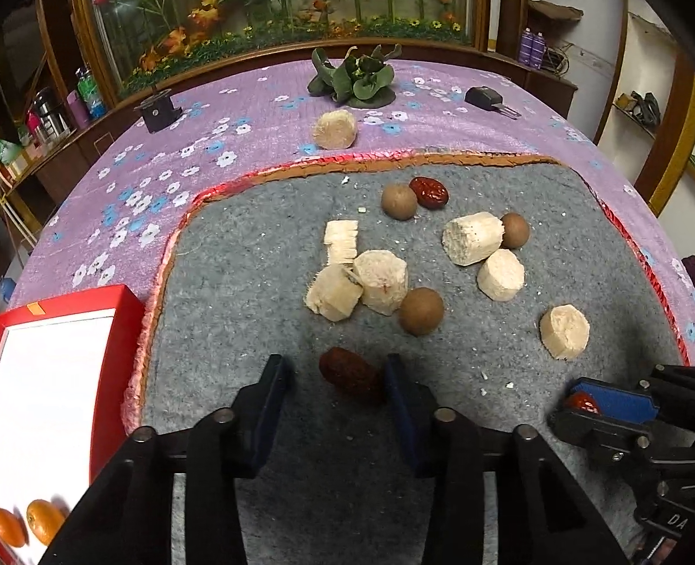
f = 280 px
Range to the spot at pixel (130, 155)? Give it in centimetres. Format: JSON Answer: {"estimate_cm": 31}
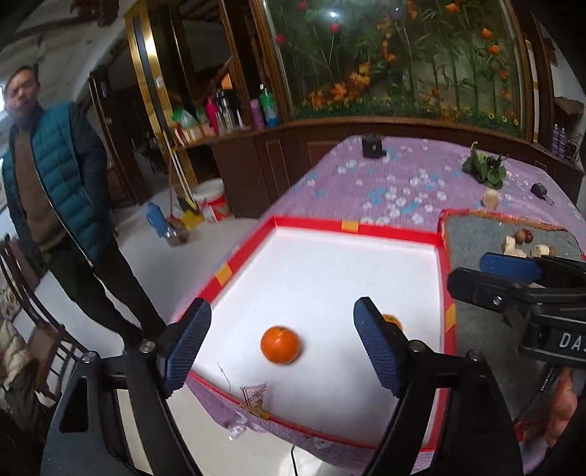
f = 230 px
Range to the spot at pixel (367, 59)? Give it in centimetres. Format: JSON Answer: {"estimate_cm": 99}
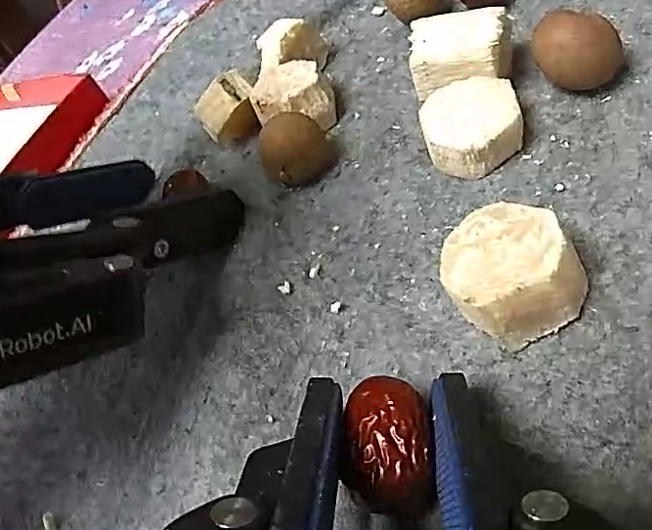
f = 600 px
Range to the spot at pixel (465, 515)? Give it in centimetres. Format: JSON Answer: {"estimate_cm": 8}
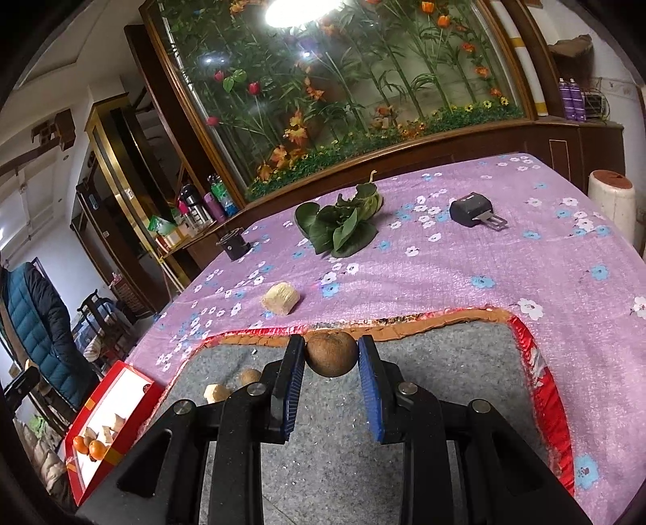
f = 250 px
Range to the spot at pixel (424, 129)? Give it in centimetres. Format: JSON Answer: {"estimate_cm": 102}
